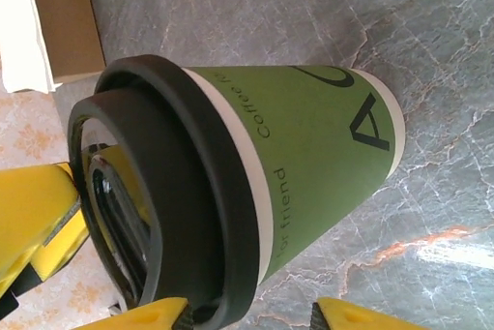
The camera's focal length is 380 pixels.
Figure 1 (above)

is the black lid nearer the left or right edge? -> left
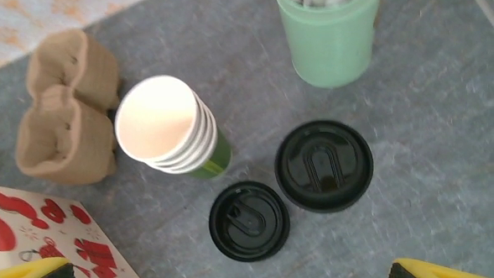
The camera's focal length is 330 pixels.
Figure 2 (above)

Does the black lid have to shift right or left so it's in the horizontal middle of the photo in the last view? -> left
